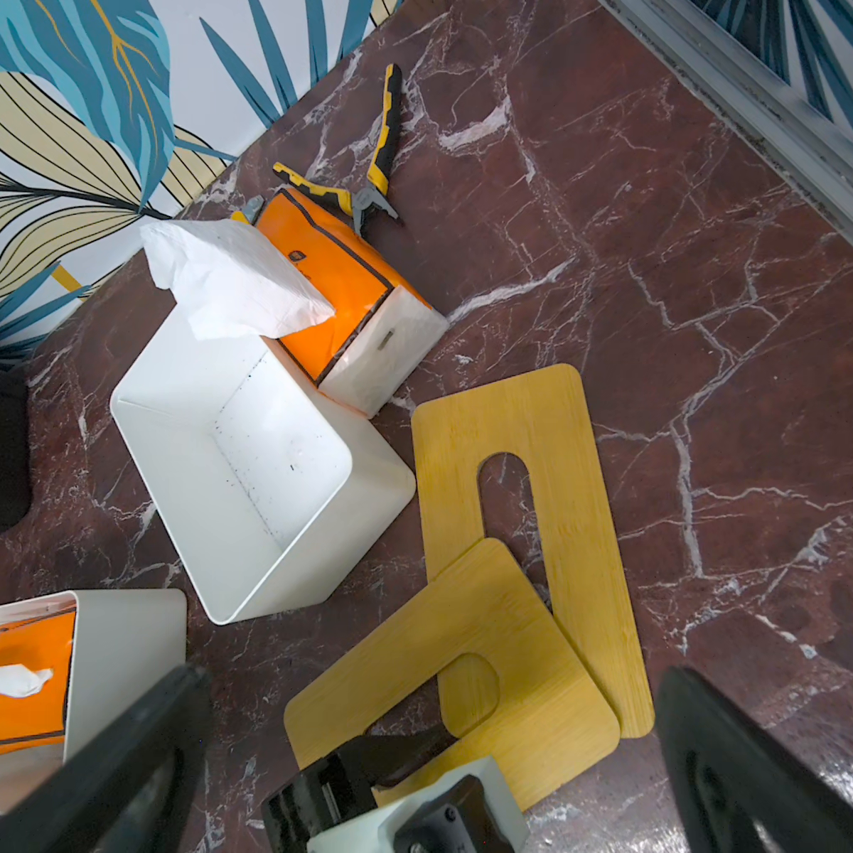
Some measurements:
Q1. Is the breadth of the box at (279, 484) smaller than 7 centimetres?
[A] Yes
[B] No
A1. B

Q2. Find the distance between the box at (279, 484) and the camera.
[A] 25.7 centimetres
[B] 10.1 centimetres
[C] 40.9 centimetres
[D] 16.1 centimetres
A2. C

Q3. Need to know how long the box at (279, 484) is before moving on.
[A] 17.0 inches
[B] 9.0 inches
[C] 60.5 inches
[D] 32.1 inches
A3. B

